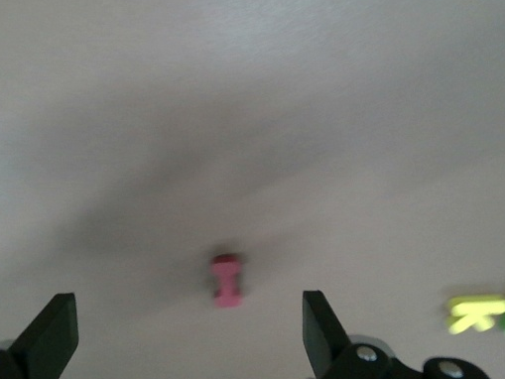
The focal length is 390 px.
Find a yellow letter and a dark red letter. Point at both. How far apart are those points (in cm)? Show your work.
Yellow letter: at (477, 314), depth ≈ 24.2 cm
Dark red letter: at (228, 279), depth ≈ 23.0 cm
Difference across the image ≈ 16.1 cm
Depth difference = 24.2 − 23.0 = 1.2 cm
Distance = √(difference across the image² + depth difference²) = √(16.1² + 1.2²) = 16.1 cm
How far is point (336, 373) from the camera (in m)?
0.095
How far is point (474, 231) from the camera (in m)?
0.234
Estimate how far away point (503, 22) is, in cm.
20.6
